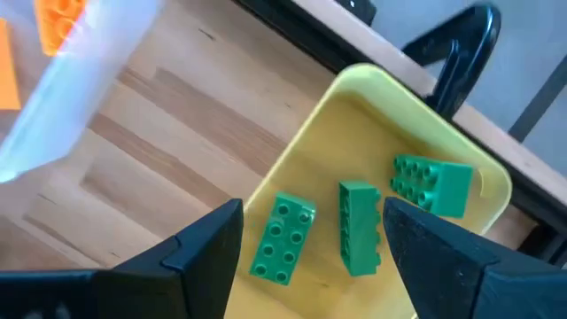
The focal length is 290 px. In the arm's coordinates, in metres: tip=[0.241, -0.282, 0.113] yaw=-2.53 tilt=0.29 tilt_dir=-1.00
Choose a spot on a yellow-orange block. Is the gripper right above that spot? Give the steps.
Yellow-orange block: at (9, 83)
Going straight down, the gripper lands at: (300, 172)
Gap right in the picture ≈ -0.210 m
Gap up in the picture ≈ 0.064 m
Picture right, in the arm's axes = (cos(yaw), sin(yaw)) = (cos(-2.53), sin(-2.53)) = (-0.819, -0.574)
Picture up, in the arm's axes = (-sin(yaw), cos(yaw)) = (0.574, -0.819)
Move = gap right × picture right + gap up × picture up = -0.210 × (-0.819, -0.574) + 0.064 × (0.574, -0.819) = (0.209, 0.068) m
New position = tip + move = (0.241, -0.282) + (0.209, 0.068) = (0.450, -0.214) m
Distance to move = √(0.209² + 0.068²) = 0.220 m
Lined up (within 0.02 m)? 0.220 ≥ 0.02, so no
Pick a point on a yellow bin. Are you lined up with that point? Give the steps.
Yellow bin: at (370, 123)
Going straight down, the gripper lands at: (300, 172)
Gap right in the picture ≈ 0.054 m
Gap up in the picture ≈ 0.039 m
Picture right, in the arm's axes = (cos(yaw), sin(yaw)) = (cos(-2.53), sin(-2.53)) = (-0.819, -0.574)
Picture up, in the arm's axes = (-sin(yaw), cos(yaw)) = (0.574, -0.819)
Move = gap right × picture right + gap up × picture up = 0.054 × (-0.819, -0.574) + 0.039 × (0.574, -0.819) = (-0.022, -0.063) m
New position = tip + move = (0.241, -0.282) + (-0.022, -0.063) = (0.219, -0.345) m
Distance to move = √((-0.022)² + (-0.063)²) = 0.067 m
Lined up (within 0.02 m)? 0.067 ≥ 0.02, so no
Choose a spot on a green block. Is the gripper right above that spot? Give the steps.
Green block: at (292, 216)
Going straight down, the gripper lands at: (300, 172)
Gap right in the picture ≈ -0.007 m
Gap up in the picture ≈ -0.029 m
Picture right, in the arm's axes = (cos(yaw), sin(yaw)) = (cos(-2.53), sin(-2.53)) = (-0.819, -0.574)
Picture up, in the arm's axes = (-sin(yaw), cos(yaw)) = (0.574, -0.819)
Move = gap right × picture right + gap up × picture up = -0.007 × (-0.819, -0.574) + (-0.029) × (0.574, -0.819) = (-0.011, 0.028) m
New position = tip + move = (0.241, -0.282) + (-0.011, 0.028) = (0.230, -0.254) m
Distance to move = √((-0.011)² + 0.028²) = 0.030 m
Lined up (within 0.02 m)? 0.030 ≥ 0.02, so no
